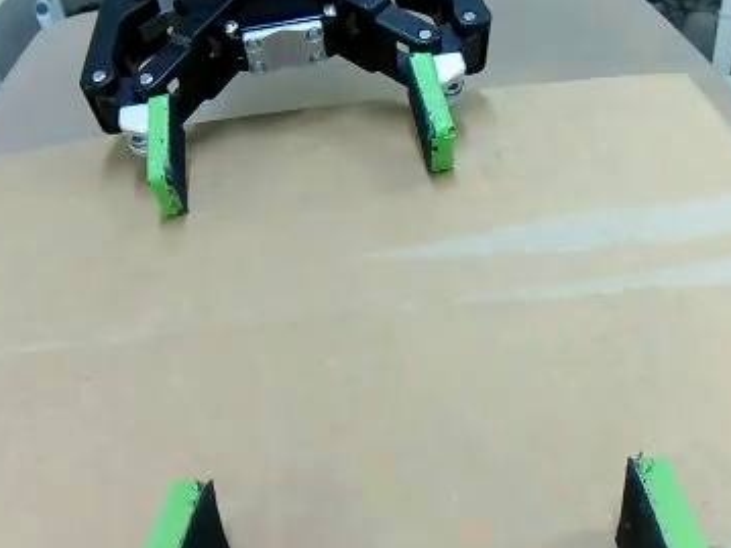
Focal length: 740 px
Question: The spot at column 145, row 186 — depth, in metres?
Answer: 0.248

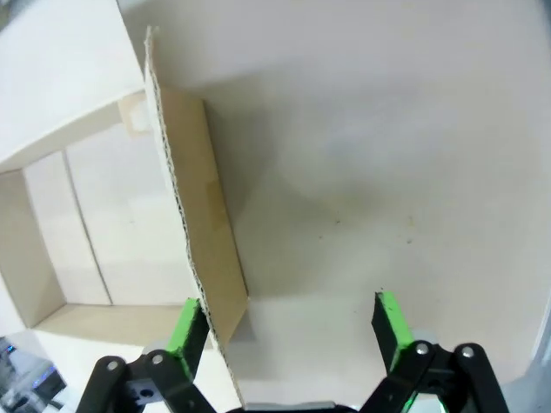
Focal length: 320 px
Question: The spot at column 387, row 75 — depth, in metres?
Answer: 0.281

